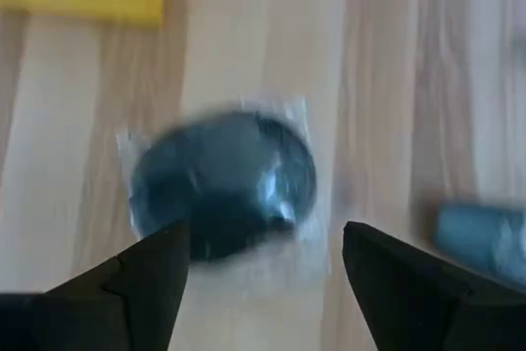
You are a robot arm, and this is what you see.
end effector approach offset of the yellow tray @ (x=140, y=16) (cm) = 10.1
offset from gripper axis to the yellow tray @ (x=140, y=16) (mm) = 65 left, 79 up
